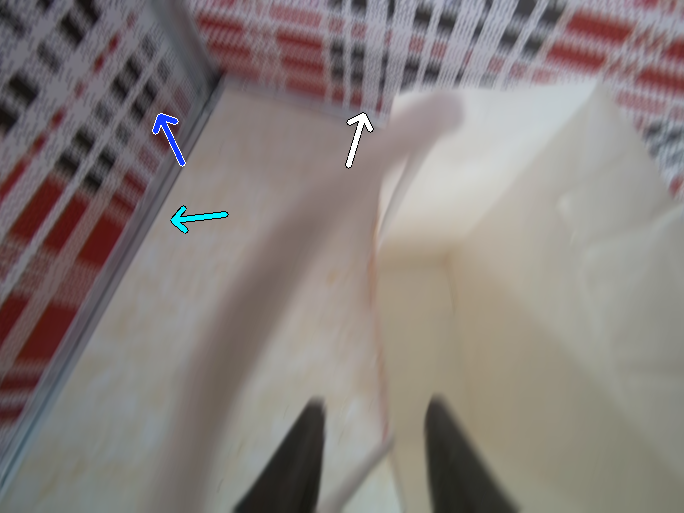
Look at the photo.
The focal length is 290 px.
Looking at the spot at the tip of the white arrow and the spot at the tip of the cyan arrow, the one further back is the spot at the tip of the white arrow.
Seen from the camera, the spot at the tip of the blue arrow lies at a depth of 465 millimeters.
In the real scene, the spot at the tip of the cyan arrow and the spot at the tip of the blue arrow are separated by 168 millimeters, point to point.
